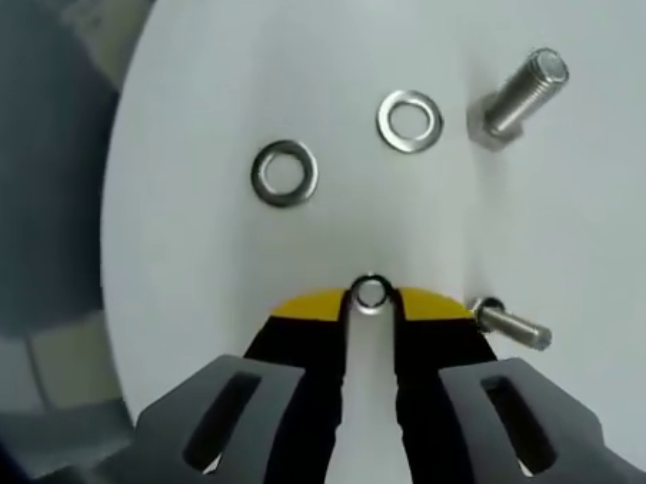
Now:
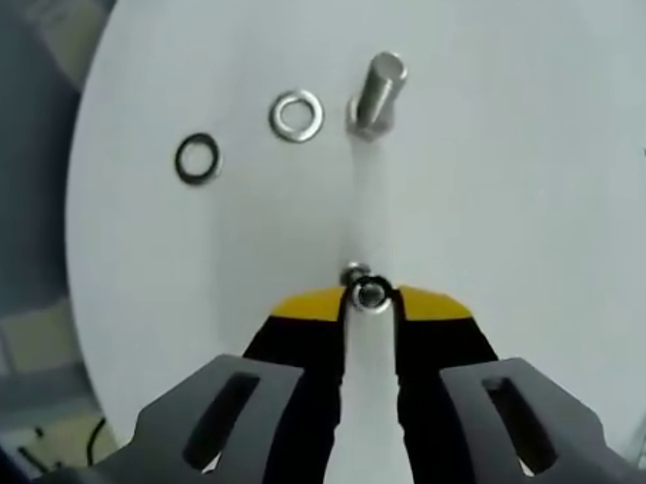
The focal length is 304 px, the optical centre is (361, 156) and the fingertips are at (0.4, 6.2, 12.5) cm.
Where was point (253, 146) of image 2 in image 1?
[356, 156]
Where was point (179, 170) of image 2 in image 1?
[255, 185]
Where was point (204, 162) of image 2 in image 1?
[292, 176]
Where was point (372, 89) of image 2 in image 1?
[522, 88]
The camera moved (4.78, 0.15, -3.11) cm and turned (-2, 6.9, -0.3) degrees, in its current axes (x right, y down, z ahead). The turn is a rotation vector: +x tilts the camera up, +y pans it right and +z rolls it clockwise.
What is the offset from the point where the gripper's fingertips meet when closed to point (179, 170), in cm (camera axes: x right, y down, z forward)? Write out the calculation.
Match in image 1: (255, 185)
Lens distortion: too large to triangulate
Estimated depth ≈ 17.4 cm
Right of the camera ≈ -12.0 cm
Down from the camera ≈ 1.0 cm
From the fingertips = (right, down, depth) - fingertips = (-12.0, 1.0, 17.4) - (0.4, 6.2, 12.5) = (-12.4, -5.2, 4.9) cm
Between the fingers? no
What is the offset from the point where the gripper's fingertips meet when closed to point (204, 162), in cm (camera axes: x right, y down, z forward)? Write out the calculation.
Match in image 1: (292, 176)
Lens distortion: too large to triangulate
Estimated depth ≈ 17.9 cm
Right of the camera ≈ -10.3 cm
Down from the camera ≈ 0.4 cm
From the fingertips = (right, down, depth) - fingertips = (-10.3, 0.4, 17.9) - (0.4, 6.2, 12.5) = (-10.7, -5.8, 5.4) cm
Between the fingers? no
